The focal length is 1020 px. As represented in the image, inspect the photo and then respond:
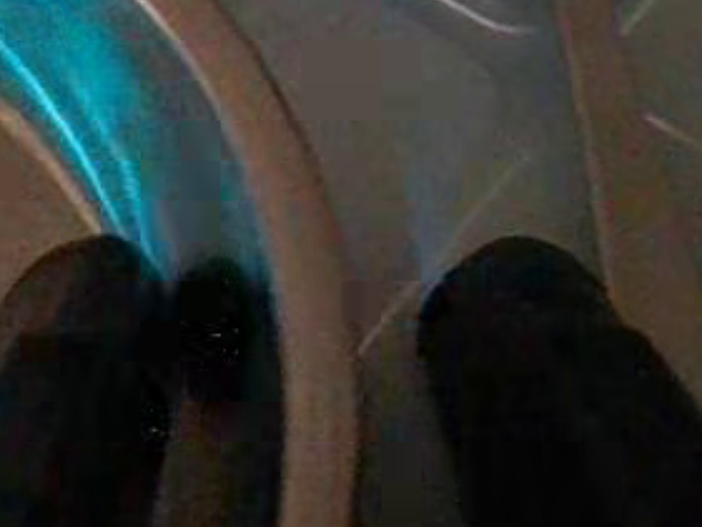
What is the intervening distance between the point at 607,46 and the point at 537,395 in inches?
1.85

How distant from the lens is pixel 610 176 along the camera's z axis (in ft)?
0.329

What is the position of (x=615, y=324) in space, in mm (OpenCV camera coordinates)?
(20, 5, 81)

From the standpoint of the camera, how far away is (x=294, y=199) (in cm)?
8.7

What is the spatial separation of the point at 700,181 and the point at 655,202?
0.021 metres

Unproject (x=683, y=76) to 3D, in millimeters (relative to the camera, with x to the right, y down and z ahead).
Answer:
(39, -22, 125)

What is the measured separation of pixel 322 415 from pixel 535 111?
61 millimetres

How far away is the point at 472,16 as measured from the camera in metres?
0.133

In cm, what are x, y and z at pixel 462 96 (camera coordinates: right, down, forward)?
(1.4, -2.1, 12.8)

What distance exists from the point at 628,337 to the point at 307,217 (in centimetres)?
2.7

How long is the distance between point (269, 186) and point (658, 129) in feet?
0.183

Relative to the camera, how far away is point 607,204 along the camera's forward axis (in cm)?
9.9

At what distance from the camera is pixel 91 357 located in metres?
0.078

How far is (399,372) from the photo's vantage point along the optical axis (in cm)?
10.5

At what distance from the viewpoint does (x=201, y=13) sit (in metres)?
0.094

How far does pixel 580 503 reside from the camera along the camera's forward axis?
0.068 metres

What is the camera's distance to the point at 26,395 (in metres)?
0.072
